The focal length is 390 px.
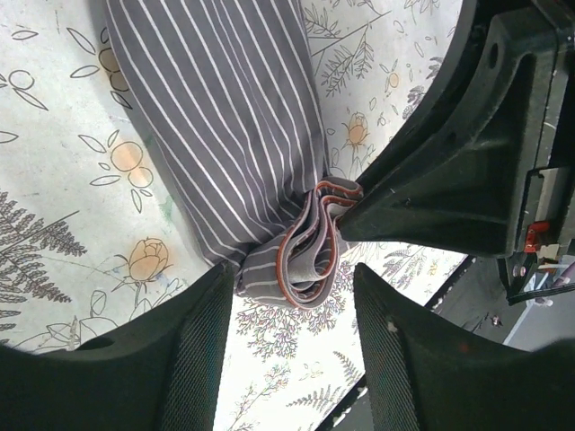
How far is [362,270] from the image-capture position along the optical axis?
0.13 metres

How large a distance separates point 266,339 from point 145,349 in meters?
0.15

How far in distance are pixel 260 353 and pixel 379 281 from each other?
112 millimetres

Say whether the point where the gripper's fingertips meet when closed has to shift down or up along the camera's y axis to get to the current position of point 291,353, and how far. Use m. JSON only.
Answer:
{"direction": "down", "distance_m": 0.059}

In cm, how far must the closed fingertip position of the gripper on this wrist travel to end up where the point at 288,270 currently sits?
1.9

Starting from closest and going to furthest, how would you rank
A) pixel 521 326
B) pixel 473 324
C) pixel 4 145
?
pixel 4 145 → pixel 473 324 → pixel 521 326

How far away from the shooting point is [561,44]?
0.335ft

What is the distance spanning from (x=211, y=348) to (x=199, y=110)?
9.8cm

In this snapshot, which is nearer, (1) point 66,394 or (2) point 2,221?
(1) point 66,394

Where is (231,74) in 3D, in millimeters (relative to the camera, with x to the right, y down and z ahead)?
(-24, -61, 168)

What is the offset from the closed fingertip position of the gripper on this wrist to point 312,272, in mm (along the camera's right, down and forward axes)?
(8, 4, 17)

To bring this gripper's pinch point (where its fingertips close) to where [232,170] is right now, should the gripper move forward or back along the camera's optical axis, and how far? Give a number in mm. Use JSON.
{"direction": "forward", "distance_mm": 24}

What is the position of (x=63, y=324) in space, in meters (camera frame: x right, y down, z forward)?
(-0.086, 0.042, 0.149)

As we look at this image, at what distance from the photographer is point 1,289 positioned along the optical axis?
13.7 centimetres

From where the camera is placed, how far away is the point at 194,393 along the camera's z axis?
0.09 metres

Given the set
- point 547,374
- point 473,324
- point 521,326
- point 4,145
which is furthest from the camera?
point 521,326

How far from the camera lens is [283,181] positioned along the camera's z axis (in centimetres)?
19.3

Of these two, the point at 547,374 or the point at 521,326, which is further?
the point at 521,326

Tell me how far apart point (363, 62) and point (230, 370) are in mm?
189

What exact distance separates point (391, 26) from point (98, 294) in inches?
8.78

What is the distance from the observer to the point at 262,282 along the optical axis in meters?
0.17

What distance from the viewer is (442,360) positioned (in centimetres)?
5.9

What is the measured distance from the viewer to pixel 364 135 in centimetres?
23.7

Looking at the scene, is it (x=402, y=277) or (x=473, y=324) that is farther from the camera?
(x=473, y=324)

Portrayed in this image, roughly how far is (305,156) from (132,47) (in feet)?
0.30

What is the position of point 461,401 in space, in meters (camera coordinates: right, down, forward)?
(0.025, 0.026, 0.053)

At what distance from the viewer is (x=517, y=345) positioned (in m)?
0.41
